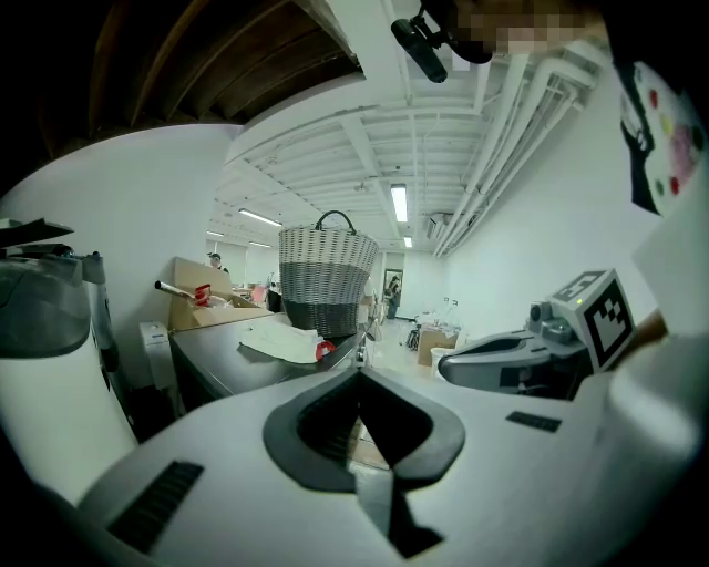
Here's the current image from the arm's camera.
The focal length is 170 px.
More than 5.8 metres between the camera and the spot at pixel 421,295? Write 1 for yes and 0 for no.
0

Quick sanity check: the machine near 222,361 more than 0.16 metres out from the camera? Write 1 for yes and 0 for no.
1

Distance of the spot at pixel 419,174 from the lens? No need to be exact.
The camera is 1.9 metres from the spot at pixel 419,174.

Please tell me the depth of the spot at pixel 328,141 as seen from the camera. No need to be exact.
I'd estimate 1.6 metres.

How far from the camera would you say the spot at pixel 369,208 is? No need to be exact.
Depth: 3.3 metres.

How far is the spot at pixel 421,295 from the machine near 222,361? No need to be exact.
My estimate is 4.3 metres.

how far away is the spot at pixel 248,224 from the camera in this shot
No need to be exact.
That's 4.0 metres.

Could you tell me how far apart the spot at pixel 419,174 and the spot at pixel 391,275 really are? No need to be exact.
About 2.7 metres.

